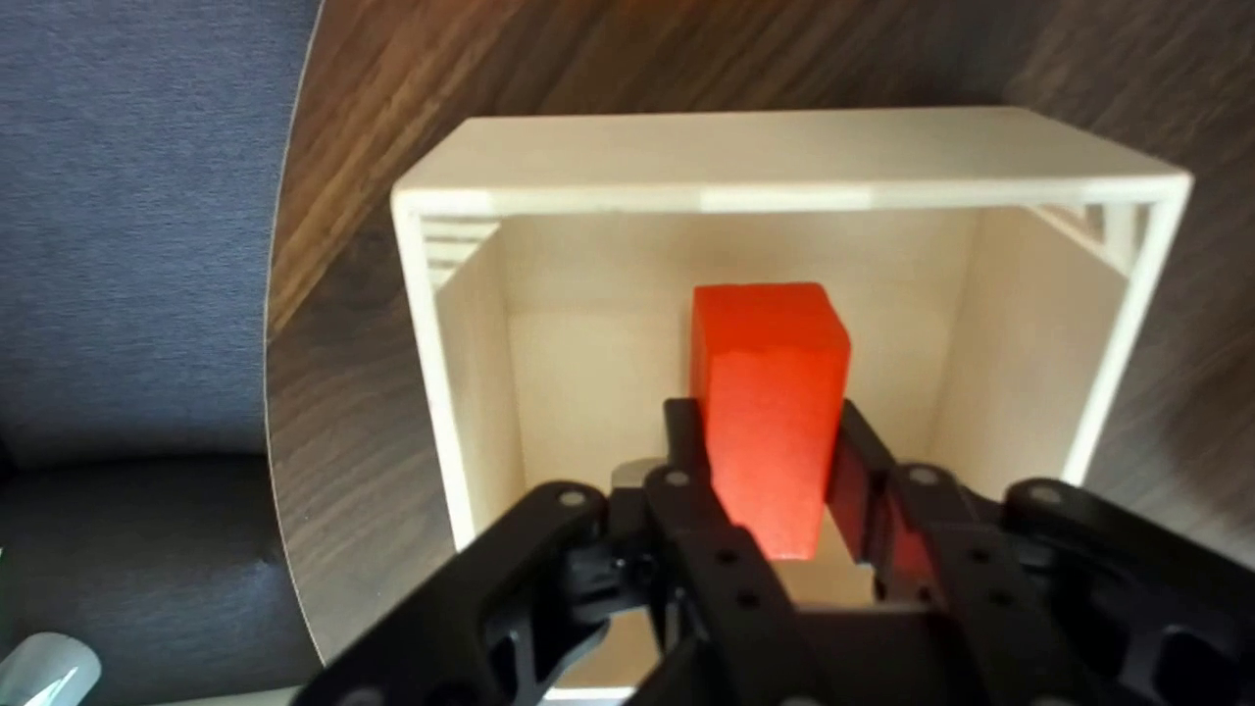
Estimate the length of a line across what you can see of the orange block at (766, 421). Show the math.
Physical span ≈ 2.8 cm
Opposite edges: (703, 421), (838, 421)
Span in pixels = 838 - 703 = 135 px
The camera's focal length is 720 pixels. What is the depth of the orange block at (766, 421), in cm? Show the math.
Depth = focal length · physical span / span in pixels = 720 · 2.8 / 135 = 14.9 cm
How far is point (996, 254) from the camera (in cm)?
17.2
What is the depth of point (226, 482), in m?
0.948
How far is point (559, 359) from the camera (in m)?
0.201
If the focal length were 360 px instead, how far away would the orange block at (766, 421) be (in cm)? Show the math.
Depth = focal length · physical span / span in pixels = 360 · 2.8 / 135 = 7.5 cm
